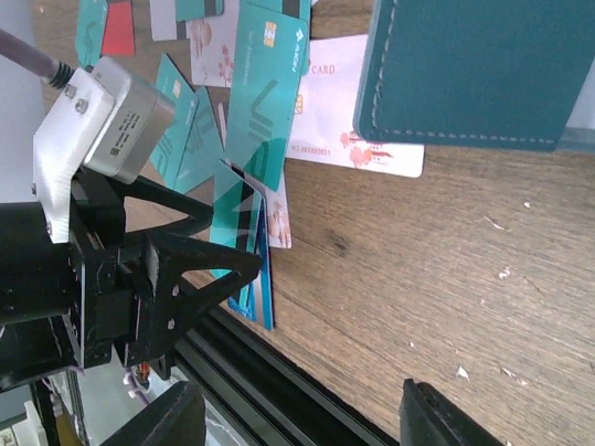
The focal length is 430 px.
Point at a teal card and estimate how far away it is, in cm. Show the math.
Location: (272, 39)
Edges: (246, 172), (276, 12)
Apparent size = √((276 - 246)² + (172 - 12)²) = 163 px
Actual size ≈ 8.5 cm
Distance from the camera = focal length · actual size / apparent size = 430 · 8.5 / 163 = 22.4 cm
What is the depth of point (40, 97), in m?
0.598
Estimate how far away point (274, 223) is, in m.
0.246
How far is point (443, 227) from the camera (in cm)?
16.7
